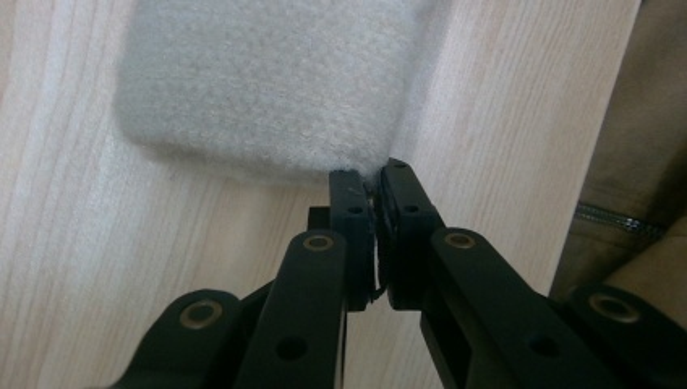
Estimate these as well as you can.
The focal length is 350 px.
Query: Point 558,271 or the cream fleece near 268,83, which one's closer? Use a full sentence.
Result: Depth-wise, of the cream fleece near 268,83 and point 558,271, the nearer is the cream fleece near 268,83.
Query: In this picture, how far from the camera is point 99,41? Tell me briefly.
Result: Point 99,41 is at a depth of 11.5 centimeters.
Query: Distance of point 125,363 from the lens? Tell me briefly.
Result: Point 125,363 is at a depth of 12.2 centimeters.
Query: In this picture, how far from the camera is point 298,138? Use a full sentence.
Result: Seen from the camera, point 298,138 lies at a depth of 10.7 centimeters.
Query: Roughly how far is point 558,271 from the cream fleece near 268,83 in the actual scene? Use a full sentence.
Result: From point 558,271 to the cream fleece near 268,83 it is 14.9 centimeters.
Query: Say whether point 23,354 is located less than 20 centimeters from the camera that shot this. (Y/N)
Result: Y
